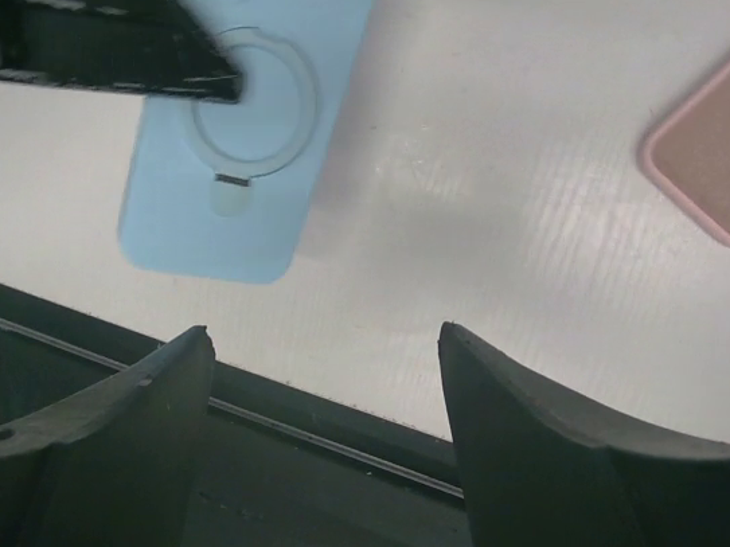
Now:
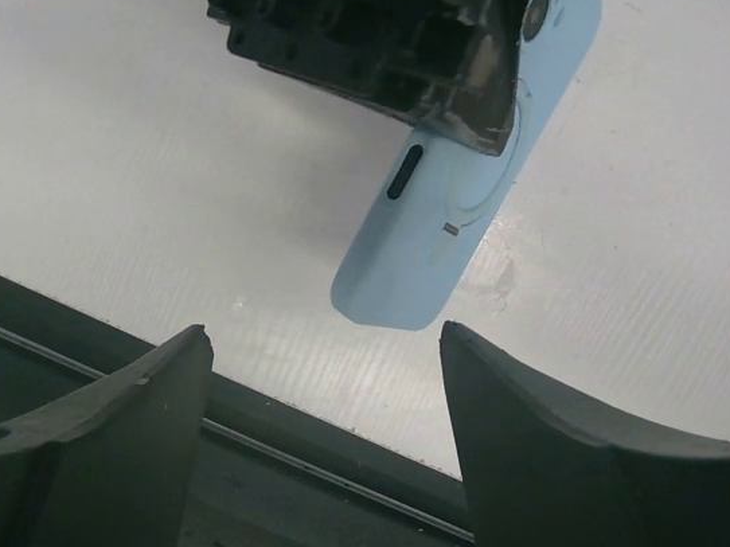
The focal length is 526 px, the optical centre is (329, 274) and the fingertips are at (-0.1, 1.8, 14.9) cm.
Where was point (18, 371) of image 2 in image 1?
[48, 363]
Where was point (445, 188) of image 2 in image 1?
[189, 143]
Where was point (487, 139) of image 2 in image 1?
[189, 88]
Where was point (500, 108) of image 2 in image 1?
[198, 58]
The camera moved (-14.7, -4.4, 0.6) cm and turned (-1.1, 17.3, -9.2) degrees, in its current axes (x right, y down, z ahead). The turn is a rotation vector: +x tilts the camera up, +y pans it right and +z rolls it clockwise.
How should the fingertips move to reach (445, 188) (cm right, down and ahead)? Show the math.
In image 1: (189, 143)
Lens distortion: small
Corrected for the turn = (189, 143) rotated by (1.1, -17.3, 9.2) degrees = (26, 76)
Parallax in x = 26 - 445 = -419 px
Pixels from centre = 26 - 329 = -303 px
Depth = (focal length * move right - pixels from centre * move ahead) / parallax = (526 * (-14.7) - (-303) * 0.6) / (-419) = (-7732.2 - (-181.8)) / (-419) = -7550.4 / (-419) = 18.0 cm
Right of the camera = (x - centre x) * depth / focal length = (445 - 329) * 18.0 / 526 = 4.0 cm
Down from the camera = (y - centre y) * depth / focal length = (188 - 274) * 18.0 / 526 = -2.9 cm
From the fingertips = (right, down, depth) - fingertips = (4.0, -2.9, 18.0) - (-0.1, 1.8, 14.9) = (4.1, -4.7, 3.1) cm
Between the fingers? no
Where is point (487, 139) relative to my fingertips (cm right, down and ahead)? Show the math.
In image 1: (189, 88)
Lens distortion: small
Corrected for the turn = (189, 88) rotated by (1.1, -17.3, 9.2) degrees = (36, 14)
Parallax in x = 36 - 487 = -451 px
Pixels from centre = 36 - 329 = -293 px
Depth = (focal length * move right - pixels from centre * move ahead) / parallax = (526 * (-14.7) - (-293) * 0.6) / (-451) = (-7732.2 - (-175.8)) / (-451) = -7556.4 / (-451) = 16.8 cm
Right of the camera = (x - centre x) * depth / focal length = (487 - 329) * 16.8 / 526 = 5.0 cm
Down from the camera = (y - centre y) * depth / focal length = (139 - 274) * 16.8 / 526 = -4.3 cm
From the fingertips = (right, down, depth) - fingertips = (5.0, -4.3, 16.8) - (-0.1, 1.8, 14.9) = (5.1, -6.1, 1.9) cm
Between the fingers? no
